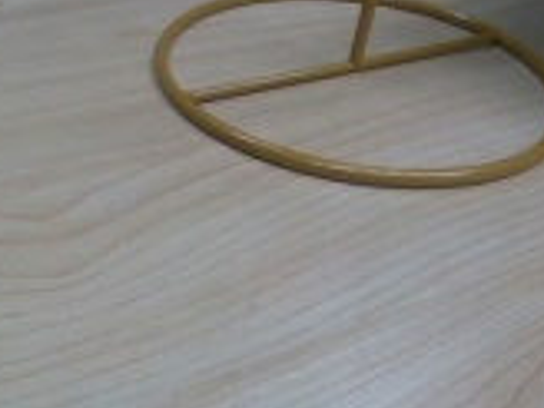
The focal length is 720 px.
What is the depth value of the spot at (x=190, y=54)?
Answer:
30.1 cm.
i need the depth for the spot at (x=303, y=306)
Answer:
19.0 cm.
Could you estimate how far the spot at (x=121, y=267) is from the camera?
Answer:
19.2 cm.
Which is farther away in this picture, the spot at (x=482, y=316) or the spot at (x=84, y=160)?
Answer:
The spot at (x=84, y=160).
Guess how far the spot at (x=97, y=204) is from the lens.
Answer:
21.3 cm.
